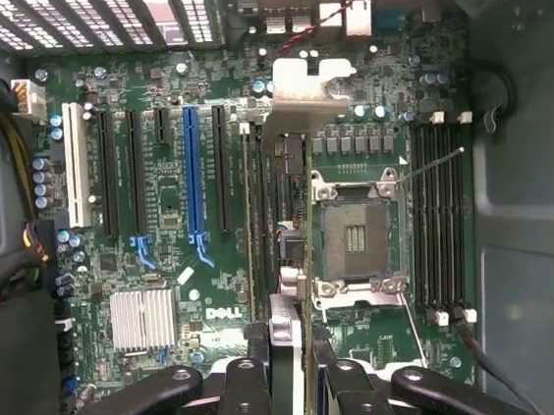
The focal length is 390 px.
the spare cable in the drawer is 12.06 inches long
**Distance, the finned heatsink at column 142, row 319 to the CPU socket at column 355, row 238? I need it in centimeters. Just the number.**
16.4

**Distance of the finned heatsink at column 142, row 319 from the lens? I need it in centimeters. Just the number.**
27.1

**What distance separates the CPU socket at column 355, row 238 from the camera? I need it in centimeters. Just the number.**
28.7

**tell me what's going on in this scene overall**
a dark gripper comes in from the bottom edge, over a green circuit board inside a computer case. a metal bracket stands up near the middle, seen from above. the board around it has long slots, small components and a few cables.

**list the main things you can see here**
circuit board, expansion slots, cpu socket, heatsink, metal bracket, cables, gripper

**How far is the motherboard at column 163, row 243 located from point column 388, row 351? I need it in centimeters. Just the number.**
18.7

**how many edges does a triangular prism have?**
nine edges

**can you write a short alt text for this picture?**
a robot gripper reaches down over the inside of an open desktop computer.

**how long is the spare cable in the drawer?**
12.06 inches

